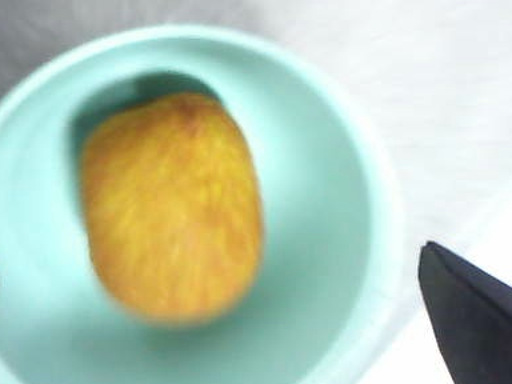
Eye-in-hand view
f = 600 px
Question: To pick up the orange-brown fruit @ (172, 203), how wide is it across? Reply in plain English.
Answer: I'd estimate 2.1 in.

Question: What distance is the mint-green bowl @ (334, 195) from the camera at? Reply in plain English.
Answer: The mint-green bowl @ (334, 195) sits about 7.2 in away.

